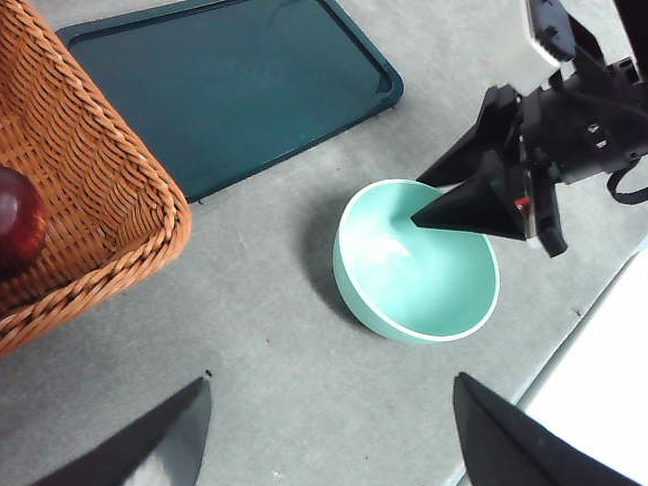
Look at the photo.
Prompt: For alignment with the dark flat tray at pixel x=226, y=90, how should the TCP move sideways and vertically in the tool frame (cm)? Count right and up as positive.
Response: -8.7, 6.2

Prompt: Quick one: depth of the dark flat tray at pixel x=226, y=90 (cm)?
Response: 40.8

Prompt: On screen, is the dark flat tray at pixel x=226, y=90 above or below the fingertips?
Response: above

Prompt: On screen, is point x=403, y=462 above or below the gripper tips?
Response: below

